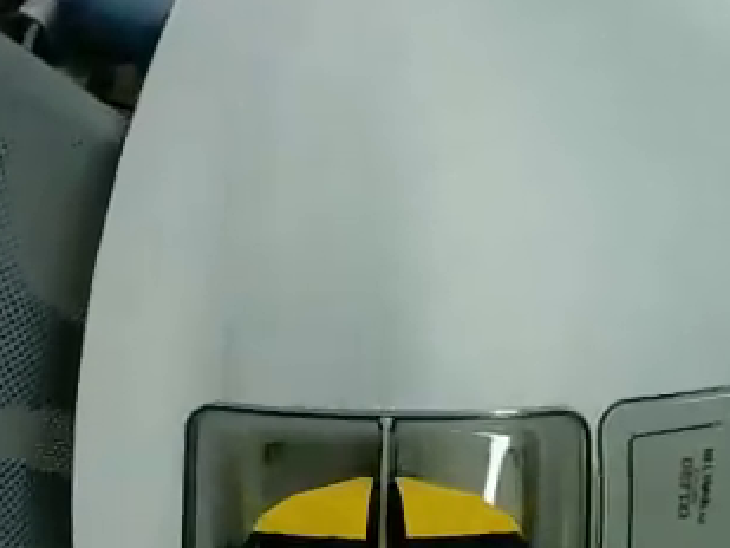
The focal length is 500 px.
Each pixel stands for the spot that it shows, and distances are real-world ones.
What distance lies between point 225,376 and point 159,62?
0.598 ft

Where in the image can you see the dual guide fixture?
[282,485]

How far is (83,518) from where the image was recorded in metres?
0.169

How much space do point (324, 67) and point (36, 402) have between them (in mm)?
216

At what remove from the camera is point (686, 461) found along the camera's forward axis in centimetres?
12.2

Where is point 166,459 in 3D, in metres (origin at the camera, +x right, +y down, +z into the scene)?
(-0.078, 0.073, 0.176)

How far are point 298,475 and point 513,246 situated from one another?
11.8 cm

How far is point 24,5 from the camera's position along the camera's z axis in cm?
59.7

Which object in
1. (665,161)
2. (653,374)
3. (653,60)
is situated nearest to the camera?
(653,374)

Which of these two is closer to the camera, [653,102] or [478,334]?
[478,334]

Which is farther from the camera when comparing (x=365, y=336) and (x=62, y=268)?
(x=62, y=268)

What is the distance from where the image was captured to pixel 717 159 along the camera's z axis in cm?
19.7

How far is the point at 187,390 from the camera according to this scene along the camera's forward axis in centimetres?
18.5

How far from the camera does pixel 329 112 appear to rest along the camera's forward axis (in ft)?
0.727

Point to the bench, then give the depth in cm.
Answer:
(563, 60), 22.2 cm

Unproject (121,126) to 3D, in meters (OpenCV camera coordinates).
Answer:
(-0.132, -0.079, 0.239)

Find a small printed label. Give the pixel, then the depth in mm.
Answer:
[693,485], 119 mm

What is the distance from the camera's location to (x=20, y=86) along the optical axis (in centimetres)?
18.2

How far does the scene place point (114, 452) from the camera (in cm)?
17.8

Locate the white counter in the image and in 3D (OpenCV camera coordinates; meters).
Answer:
[563, 112], at (0.093, -0.075, 0.211)

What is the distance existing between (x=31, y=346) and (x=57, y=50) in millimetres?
819
